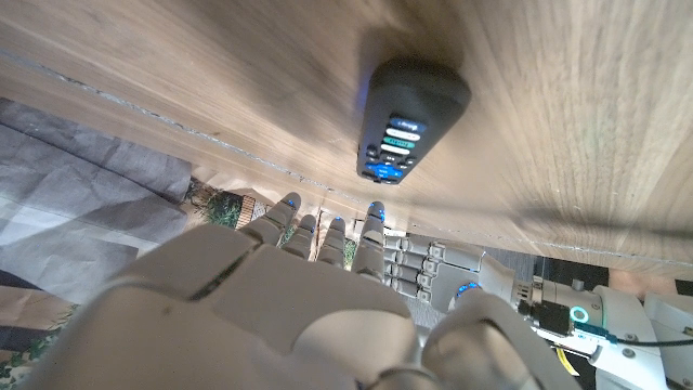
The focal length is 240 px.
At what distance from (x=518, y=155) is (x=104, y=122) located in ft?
1.64

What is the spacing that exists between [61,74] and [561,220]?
0.51 metres

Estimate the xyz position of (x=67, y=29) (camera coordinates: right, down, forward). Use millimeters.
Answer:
(-164, -93, 141)

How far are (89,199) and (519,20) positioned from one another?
60.8 cm

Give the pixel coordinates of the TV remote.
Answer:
(406, 124)

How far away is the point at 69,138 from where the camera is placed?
0.39 m

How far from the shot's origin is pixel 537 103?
0.11 meters

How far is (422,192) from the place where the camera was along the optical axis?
0.967 feet

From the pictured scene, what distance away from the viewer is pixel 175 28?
4.64 inches

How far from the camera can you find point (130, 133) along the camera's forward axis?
37.4cm

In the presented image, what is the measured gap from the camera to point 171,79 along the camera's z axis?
0.555ft

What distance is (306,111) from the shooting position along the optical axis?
16.6cm

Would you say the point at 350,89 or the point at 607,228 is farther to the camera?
the point at 607,228

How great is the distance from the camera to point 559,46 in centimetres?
8.1

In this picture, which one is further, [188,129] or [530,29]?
[188,129]

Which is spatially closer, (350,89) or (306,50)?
(306,50)

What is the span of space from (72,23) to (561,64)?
0.24m

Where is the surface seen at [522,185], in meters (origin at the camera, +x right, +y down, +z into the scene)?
(0.143, -0.014, 0.202)
